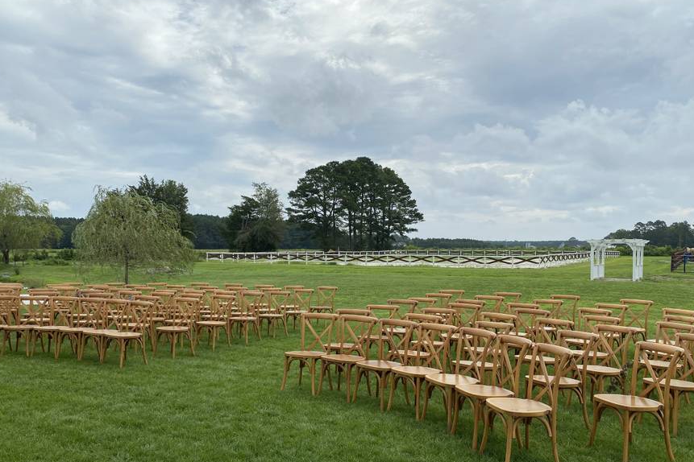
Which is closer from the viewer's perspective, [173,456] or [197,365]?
[173,456]

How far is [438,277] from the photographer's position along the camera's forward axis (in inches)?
1120

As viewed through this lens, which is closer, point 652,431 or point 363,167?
point 652,431

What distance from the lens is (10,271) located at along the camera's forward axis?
3749 centimetres

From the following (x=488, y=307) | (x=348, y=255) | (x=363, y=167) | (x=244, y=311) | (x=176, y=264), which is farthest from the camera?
(x=363, y=167)

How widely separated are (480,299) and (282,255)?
122 feet

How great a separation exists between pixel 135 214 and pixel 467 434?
14.0m

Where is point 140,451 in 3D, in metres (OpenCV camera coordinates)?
(-1.79, 1.91, 5.05)

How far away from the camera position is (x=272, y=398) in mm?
6859

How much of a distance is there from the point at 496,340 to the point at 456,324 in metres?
4.45

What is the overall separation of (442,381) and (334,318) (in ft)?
6.65

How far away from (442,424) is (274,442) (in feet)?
5.86

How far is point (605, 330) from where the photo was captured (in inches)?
280

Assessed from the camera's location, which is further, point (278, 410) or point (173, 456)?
point (278, 410)

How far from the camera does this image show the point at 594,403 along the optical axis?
5.64 metres

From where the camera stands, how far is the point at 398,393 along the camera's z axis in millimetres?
7400

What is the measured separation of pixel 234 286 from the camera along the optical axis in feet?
44.6

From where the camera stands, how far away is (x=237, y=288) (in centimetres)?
1326

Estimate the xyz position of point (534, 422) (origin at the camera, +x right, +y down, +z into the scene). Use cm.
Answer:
(196, 201, 622)

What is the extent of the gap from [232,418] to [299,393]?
1.29 meters

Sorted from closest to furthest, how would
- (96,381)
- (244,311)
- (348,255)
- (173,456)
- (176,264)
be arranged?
(173,456) → (96,381) → (244,311) → (176,264) → (348,255)

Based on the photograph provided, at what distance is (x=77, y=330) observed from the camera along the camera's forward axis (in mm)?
8876

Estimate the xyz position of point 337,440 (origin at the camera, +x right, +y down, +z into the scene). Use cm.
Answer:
(-9, 195, 546)
